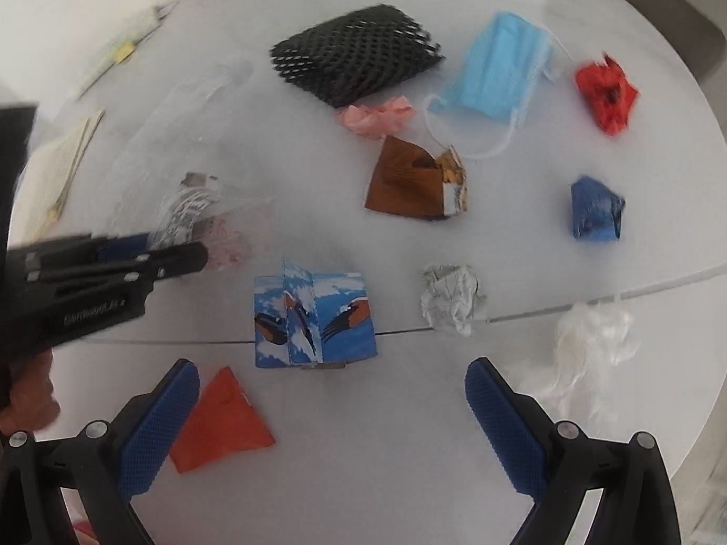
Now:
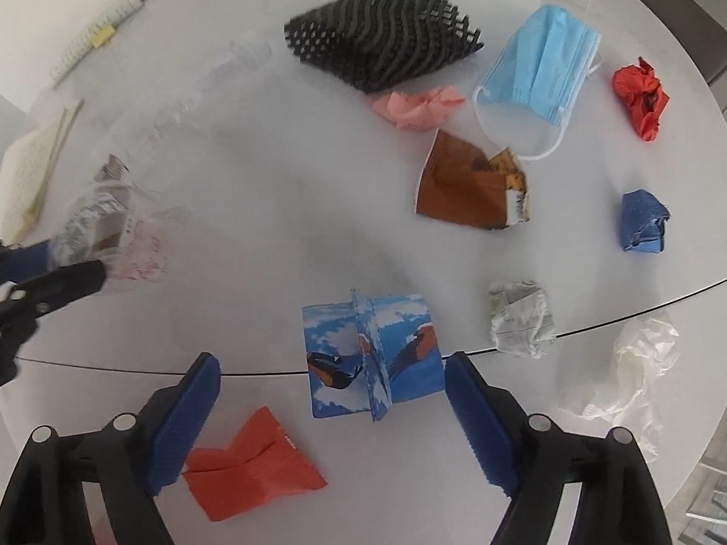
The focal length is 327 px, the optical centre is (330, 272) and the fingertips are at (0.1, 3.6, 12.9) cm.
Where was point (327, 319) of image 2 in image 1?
[272, 288]
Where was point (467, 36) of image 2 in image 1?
[427, 50]
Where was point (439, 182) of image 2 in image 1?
[386, 180]
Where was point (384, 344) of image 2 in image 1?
[319, 311]
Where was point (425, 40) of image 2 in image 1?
[384, 57]
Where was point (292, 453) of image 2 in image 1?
[247, 409]
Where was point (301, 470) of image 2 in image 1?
[255, 426]
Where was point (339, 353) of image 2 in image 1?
[280, 315]
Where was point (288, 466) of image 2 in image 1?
[244, 421]
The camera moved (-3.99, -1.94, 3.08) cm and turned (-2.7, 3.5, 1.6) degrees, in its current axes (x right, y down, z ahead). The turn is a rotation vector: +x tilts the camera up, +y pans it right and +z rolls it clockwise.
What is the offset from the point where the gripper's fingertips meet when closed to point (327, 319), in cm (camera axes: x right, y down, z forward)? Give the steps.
Same point in image 1: (272, 288)
Lens distortion: small
Corrected for the turn = (272, 288) rotated by (2.7, -3.5, -1.6) degrees = (251, 275)
Parallax in x = 251 - 327 = -76 px
Pixels from centre = 251 - 330 = -79 px
Depth = (focal length * move right - pixels from centre * move ahead) / parallax = (327 * (-3.99) - (-79) * 3.08) / (-76) = (-1304.73 - (-243.32)) / (-76) = -1061.41 / (-76) = 14.0 cm
Right of the camera = (x - centre x) * depth / focal length = (327 - 330) * 14.0 / 327 = -0.1 cm
Down from the camera = (y - centre y) * depth / focal length = (319 - 272) * 14.0 / 327 = 2.0 cm
From the fingertips = (right, down, depth) - fingertips = (-0.1, 2.0, 14.0) - (0.1, 3.6, 12.9) = (-0.2, -1.6, 1.1) cm
Would the fingertips close on that exact spot? maybe
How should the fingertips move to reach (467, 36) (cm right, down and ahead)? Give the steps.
Same point in image 1: (427, 50)
Lens distortion: too large to triangulate
Depth ≈ 17.8 cm
Right of the camera ≈ 10.1 cm
Down from the camera ≈ -17.4 cm
From the fingertips = (right, down, depth) - fingertips = (10.1, -17.4, 17.8) - (0.1, 3.6, 12.9) = (10.0, -21.0, 4.9) cm
Would the fingertips close on that exact spot? no
